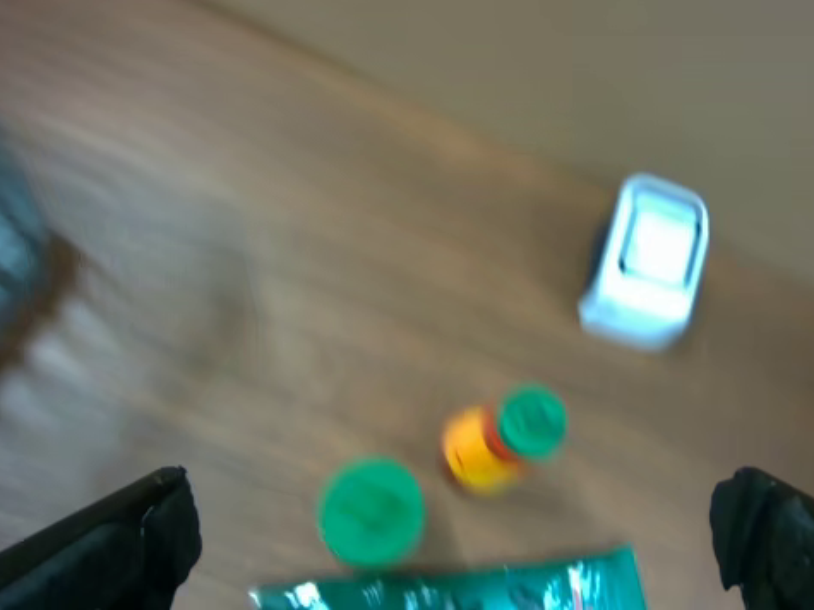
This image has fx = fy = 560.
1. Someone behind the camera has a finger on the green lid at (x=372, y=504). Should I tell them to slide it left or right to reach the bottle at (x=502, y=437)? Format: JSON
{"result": "right"}
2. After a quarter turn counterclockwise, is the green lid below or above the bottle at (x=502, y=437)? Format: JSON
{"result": "below"}
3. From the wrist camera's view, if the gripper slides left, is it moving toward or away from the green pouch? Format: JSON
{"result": "away from"}
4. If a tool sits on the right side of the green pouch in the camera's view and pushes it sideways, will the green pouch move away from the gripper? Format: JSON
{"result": "no"}
